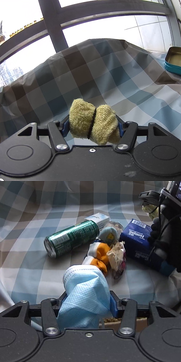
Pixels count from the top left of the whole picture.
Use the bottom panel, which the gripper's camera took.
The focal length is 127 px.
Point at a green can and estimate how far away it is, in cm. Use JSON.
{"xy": [71, 237], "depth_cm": 28.7}
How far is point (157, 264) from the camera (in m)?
0.272
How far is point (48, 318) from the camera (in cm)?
7.1
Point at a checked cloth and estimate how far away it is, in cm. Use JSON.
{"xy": [20, 248], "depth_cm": 32.3}
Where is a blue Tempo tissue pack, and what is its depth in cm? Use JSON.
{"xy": [141, 243], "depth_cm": 26.8}
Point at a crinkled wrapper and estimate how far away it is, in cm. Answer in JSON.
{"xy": [116, 255], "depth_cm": 23.2}
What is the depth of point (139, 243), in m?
0.269
